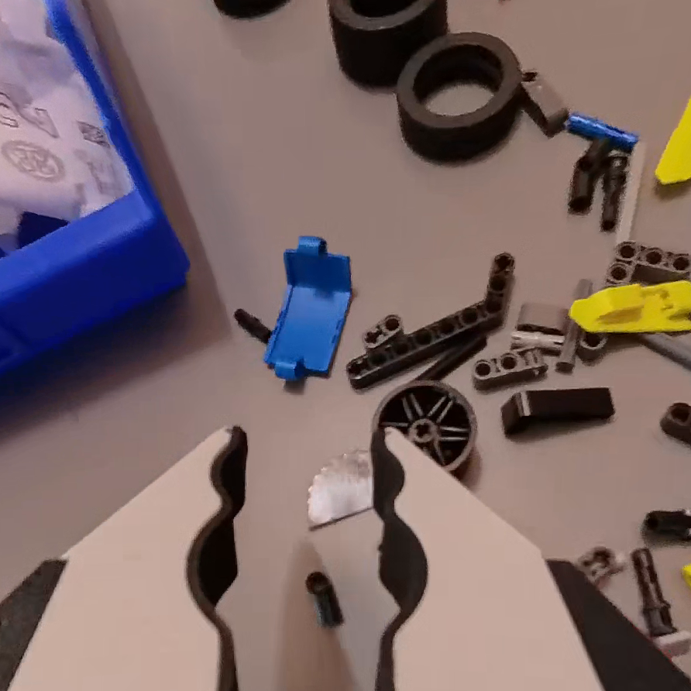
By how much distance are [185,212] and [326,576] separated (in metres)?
0.158

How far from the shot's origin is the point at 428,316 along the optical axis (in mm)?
225

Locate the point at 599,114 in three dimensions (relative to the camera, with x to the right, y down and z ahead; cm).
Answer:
(8.8, -7.5, 25.2)

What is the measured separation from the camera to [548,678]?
0.070m

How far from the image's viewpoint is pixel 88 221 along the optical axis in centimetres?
20.2

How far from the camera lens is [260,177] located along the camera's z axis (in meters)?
0.267

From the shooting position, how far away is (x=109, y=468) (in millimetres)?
217

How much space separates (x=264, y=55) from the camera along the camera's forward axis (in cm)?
29.6

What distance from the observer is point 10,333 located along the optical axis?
0.202 metres

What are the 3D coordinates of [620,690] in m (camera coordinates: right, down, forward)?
(0.033, 0.041, 0.069)

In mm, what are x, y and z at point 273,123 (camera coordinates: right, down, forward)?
(-30, -82, 278)

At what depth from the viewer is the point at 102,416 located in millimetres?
228

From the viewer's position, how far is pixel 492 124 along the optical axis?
0.244 m
